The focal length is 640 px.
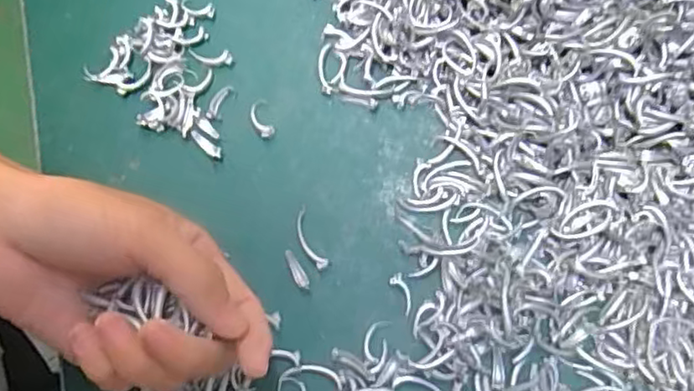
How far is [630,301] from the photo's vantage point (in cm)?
30.1

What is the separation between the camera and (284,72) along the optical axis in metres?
0.351

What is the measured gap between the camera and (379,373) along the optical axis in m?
0.296

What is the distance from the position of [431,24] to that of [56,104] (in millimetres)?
207

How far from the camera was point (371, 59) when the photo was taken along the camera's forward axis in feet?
1.144

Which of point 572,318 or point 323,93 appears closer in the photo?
point 572,318

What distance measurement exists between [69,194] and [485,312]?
188 millimetres

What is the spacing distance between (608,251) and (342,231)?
130mm

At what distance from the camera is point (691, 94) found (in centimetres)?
31.7

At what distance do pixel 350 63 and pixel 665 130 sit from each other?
16.5cm

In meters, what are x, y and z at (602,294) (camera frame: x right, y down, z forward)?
(0.122, 0.047, 0.304)

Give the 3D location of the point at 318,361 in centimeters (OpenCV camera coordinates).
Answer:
(-1.4, 7.8, 30.0)

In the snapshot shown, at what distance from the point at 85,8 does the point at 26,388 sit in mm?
215

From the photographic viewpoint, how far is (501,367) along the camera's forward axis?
0.297m

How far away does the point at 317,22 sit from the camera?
1.178 ft

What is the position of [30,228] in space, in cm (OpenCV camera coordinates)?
(-11.6, 1.2, 23.3)

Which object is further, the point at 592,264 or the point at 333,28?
the point at 333,28

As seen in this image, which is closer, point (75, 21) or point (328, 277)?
point (328, 277)

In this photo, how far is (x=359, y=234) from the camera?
322 mm

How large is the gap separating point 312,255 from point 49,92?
0.564 feet

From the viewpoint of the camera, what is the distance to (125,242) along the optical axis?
0.233 metres
